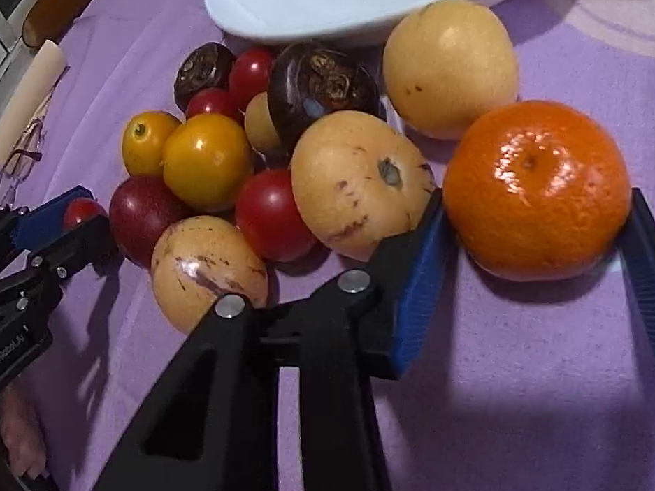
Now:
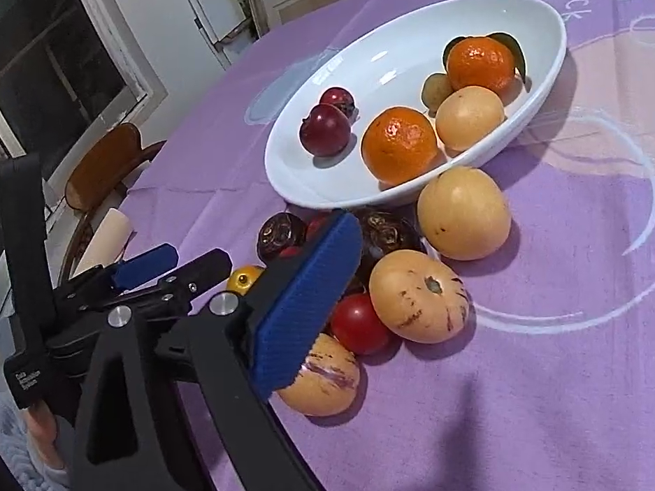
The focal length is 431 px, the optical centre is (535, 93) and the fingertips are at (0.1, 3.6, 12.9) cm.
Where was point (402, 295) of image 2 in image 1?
[340, 187]
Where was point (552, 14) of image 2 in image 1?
out of view
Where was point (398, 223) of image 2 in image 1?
[352, 70]
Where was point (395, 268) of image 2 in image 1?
[334, 141]
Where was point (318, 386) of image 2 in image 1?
[204, 305]
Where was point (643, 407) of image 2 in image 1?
out of view
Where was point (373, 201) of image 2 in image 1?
[325, 33]
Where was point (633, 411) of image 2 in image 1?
out of view
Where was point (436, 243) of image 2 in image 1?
[404, 108]
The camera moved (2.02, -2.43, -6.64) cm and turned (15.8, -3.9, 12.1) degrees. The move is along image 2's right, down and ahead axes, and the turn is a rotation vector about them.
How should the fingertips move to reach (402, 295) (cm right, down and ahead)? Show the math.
Match in image 1: (340, 187)
Lens distortion: too large to triangulate
Depth ≈ 15.6 cm
Right of the camera ≈ -5.4 cm
Down from the camera ≈ 8.2 cm
From the fingertips = (right, down, depth) - fingertips = (-5.4, 8.2, 15.6) - (0.1, 3.6, 12.9) = (-5.5, 4.6, 2.7) cm
Would the fingertips close on that exact spot? no
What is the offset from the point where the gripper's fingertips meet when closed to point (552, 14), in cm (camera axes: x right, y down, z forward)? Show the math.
Match in image 1: out of view, so can't triangulate
Depth ≈ 32.7 cm
Right of the camera = (x - centre x) · depth / focal length = (552 - 535) · 32.7 / 431 = 1.3 cm
Down from the camera = (y - centre y) · depth / focal length = (14 - 93) · 32.7 / 431 = -6.0 cm
From the fingertips = (right, down, depth) - fingertips = (1.3, -6.0, 32.7) - (0.1, 3.6, 12.9) = (1.2, -9.6, 19.8) cm
Would the fingertips close on that exact spot? no
